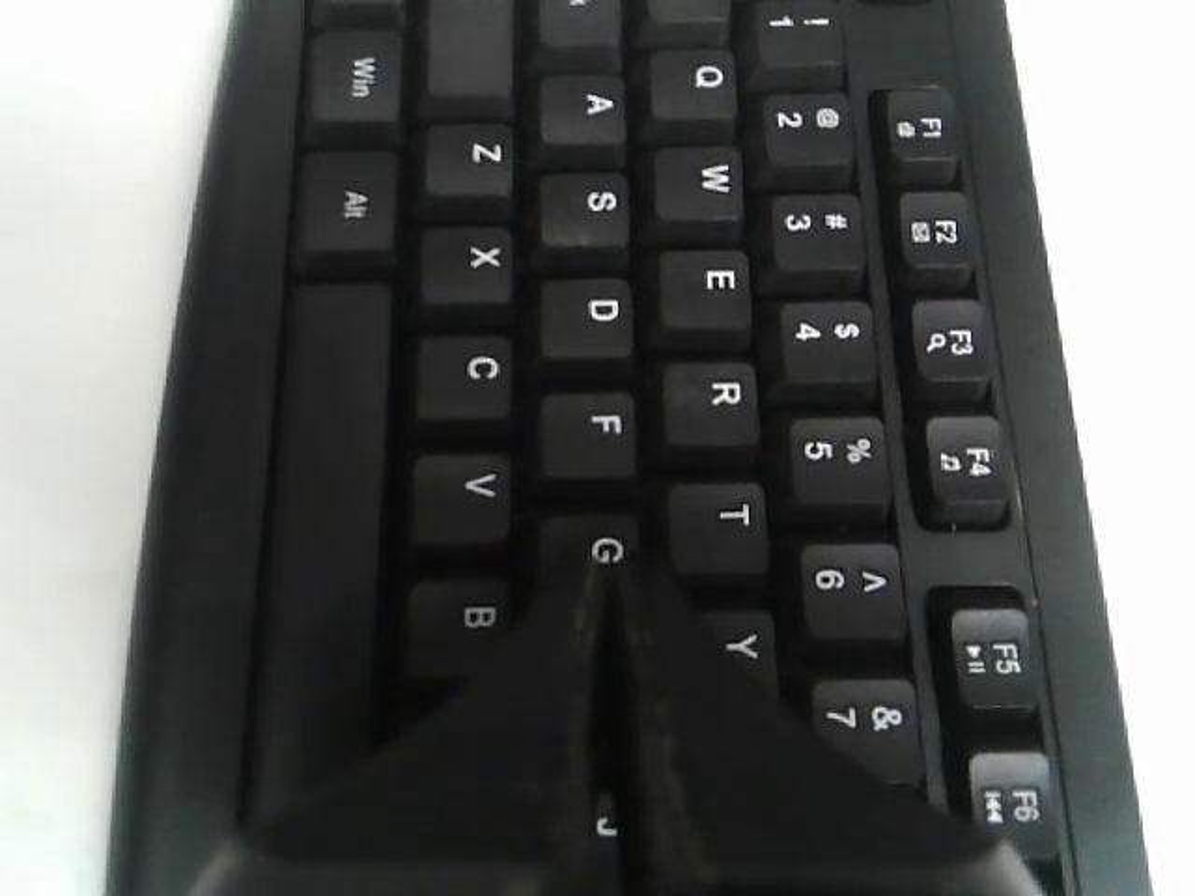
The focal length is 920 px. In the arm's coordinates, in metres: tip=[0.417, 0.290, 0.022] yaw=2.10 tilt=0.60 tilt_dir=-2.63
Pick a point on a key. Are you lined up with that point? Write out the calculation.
Key: pixel (346, 234)
Spot straight below the gripper: (605, 664)
Offset right in the image ~ -0.042 m
Offset up in the image ~ 0.066 m
Image right, in the arm's axes = (cos(yaw), sin(yaw)) = (cos(2.10), sin(2.10)) = (-0.505, 0.863)
Image up, in the arm's axes = (-sin(yaw), cos(yaw)) = (-0.863, -0.505)
Move = offset right * image right + offset up * image up = -0.042 * (-0.505, 0.863) + 0.066 * (-0.863, -0.505) = (-0.036, -0.070) m
New position = tip + move = (0.417, 0.290) + (-0.036, -0.070) = (0.381, 0.220) m
Distance to move = sqrt((-0.036)**2 + (-0.070)**2) = 0.079 m
Lined up (within 0.02 m)? 0.079 >= 0.02, so no
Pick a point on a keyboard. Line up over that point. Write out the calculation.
Keyboard: pixel (604, 280)
Spot straight below the gripper: (605, 664)
Offset right in the image ~ -0.001 m
Offset up in the image ~ 0.060 m
Image right, in the arm's axes = (cos(yaw), sin(yaw)) = (cos(2.10), sin(2.10)) = (-0.505, 0.863)
Image up, in the arm's axes = (-sin(yaw), cos(yaw)) = (-0.863, -0.505)
Move = offset right * image right + offset up * image up = -0.001 * (-0.505, 0.863) + 0.060 * (-0.863, -0.505) = (-0.051, -0.031) m
New position = tip + move = (0.417, 0.290) + (-0.051, -0.031) = (0.366, 0.259) m
Distance to move = sqrt((-0.051)**2 + (-0.031)**2) = 0.060 m
Lined up to begin with (within 0.02 m)? 0.060 >= 0.02, so no
